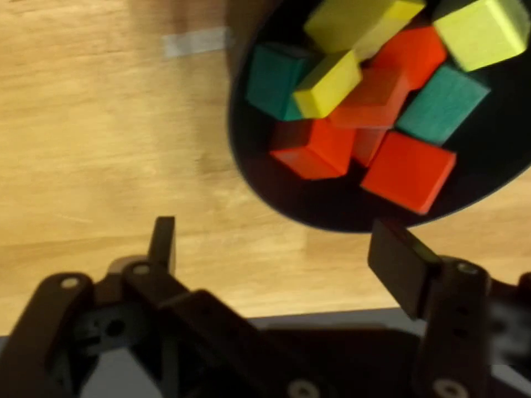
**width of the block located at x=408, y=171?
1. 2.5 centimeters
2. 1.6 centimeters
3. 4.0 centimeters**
3

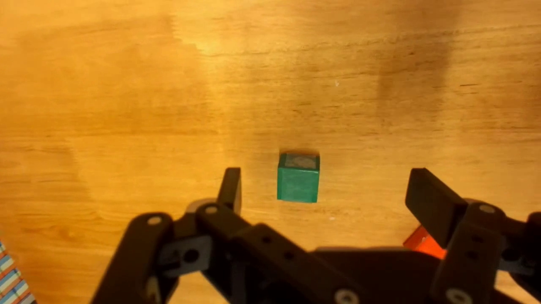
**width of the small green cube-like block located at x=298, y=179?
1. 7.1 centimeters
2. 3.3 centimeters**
2

